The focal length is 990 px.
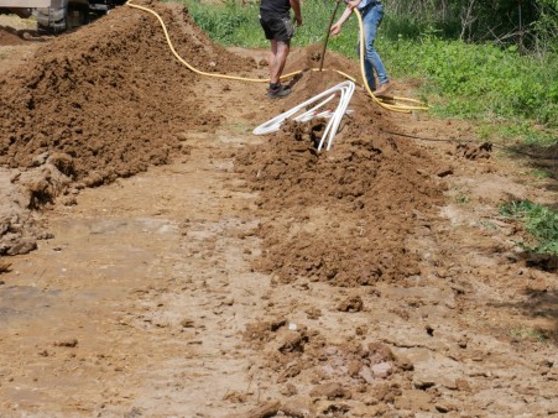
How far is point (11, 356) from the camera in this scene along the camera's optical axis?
5585 mm

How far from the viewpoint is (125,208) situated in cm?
846

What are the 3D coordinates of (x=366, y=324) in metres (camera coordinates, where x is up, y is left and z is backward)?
(-0.72, -0.55, -6.22)

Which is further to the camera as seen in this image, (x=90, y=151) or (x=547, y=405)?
(x=90, y=151)

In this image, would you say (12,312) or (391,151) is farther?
(391,151)

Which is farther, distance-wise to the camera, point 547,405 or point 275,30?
point 275,30

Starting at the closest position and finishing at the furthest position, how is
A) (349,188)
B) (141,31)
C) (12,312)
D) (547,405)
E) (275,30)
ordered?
(547,405) → (12,312) → (349,188) → (275,30) → (141,31)

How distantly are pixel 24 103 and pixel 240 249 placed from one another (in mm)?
3392

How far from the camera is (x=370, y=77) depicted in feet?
44.1

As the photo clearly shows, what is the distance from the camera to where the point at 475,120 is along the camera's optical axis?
1235 centimetres

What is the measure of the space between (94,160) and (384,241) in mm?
3249

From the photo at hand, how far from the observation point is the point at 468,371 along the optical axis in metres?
5.64

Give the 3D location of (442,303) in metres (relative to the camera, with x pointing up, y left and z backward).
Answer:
(-0.64, -1.10, -6.68)

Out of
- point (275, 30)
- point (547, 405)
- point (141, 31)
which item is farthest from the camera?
point (141, 31)

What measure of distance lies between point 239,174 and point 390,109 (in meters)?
3.64

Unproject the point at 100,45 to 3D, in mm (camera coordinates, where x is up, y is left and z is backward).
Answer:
(2133, 2318, -12936)

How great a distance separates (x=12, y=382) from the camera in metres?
5.26

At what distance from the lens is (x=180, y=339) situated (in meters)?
5.92

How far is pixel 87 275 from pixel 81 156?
2878 millimetres

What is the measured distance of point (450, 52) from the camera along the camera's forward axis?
1521 cm

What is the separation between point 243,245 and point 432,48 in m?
9.00

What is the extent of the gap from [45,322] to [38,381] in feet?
2.73

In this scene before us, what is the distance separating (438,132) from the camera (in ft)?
38.5
